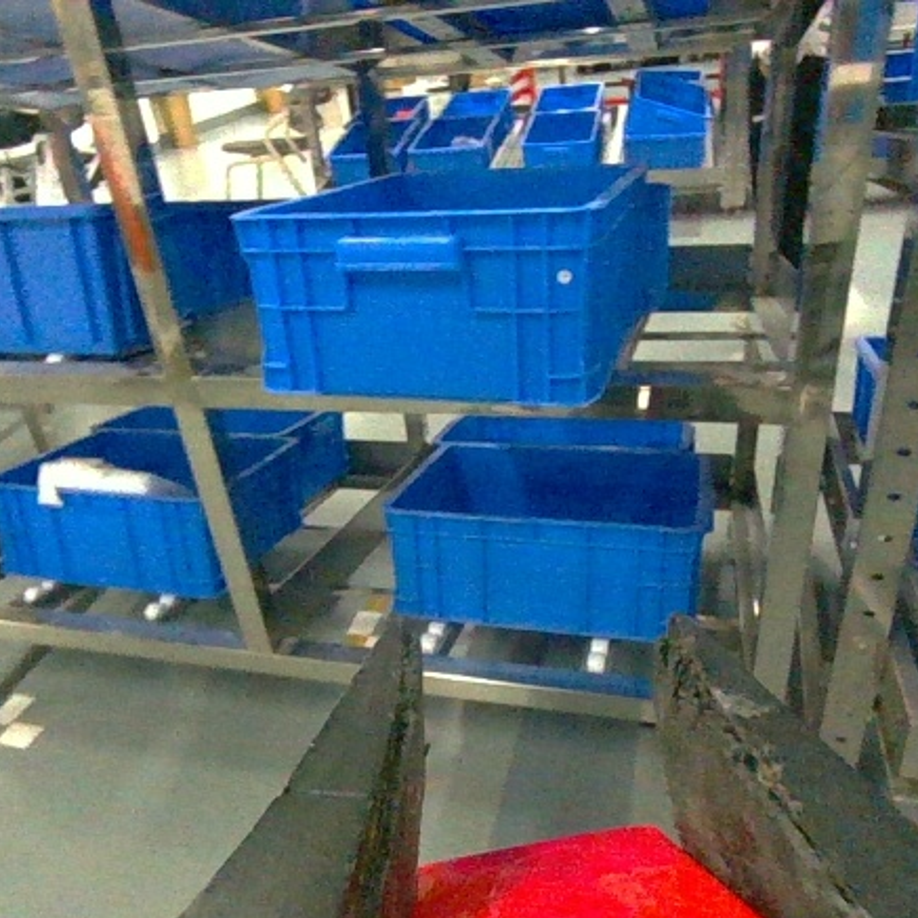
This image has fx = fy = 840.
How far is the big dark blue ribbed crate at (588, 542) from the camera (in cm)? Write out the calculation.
Real size ≈ 40.8 cm
Edges: (392, 535), (701, 547)
Apparent size = √((701 - 392)² + (547 - 535)²) = 309 px
Depth = focal length × real size / apparent size = 840 × 40.8 / 309 = 110.9 cm
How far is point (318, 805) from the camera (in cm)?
6.9
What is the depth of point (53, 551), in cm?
135.8
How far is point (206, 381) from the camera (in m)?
0.949
